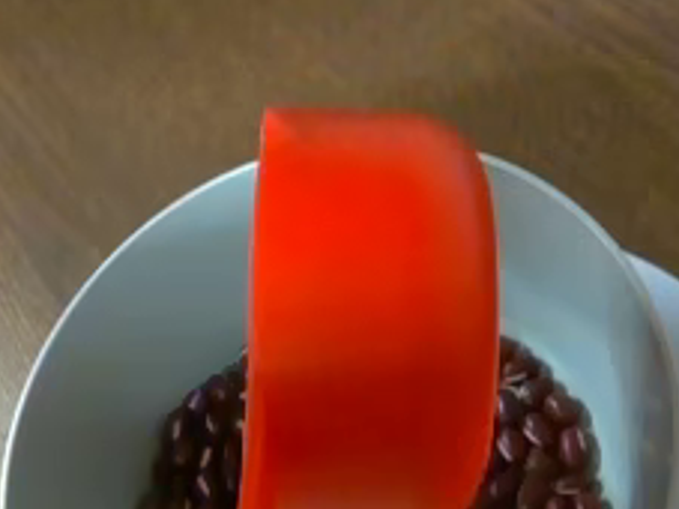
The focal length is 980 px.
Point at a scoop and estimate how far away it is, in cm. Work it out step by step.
Position in the image: (375, 247)
Opposite edges: (249, 369), (494, 386)
Size in pixels = sqrt((494 - 249)**2 + (386 - 369)**2) = 246 px
Actual size ~ 2.7 cm
Depth = focal length * actual size / size in pixels = 980 * 2.7 / 246 = 10.8 cm
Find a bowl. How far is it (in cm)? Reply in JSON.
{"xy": [151, 333], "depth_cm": 20.8}
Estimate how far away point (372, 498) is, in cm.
10.5
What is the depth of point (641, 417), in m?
0.162
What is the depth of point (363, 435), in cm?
10.2
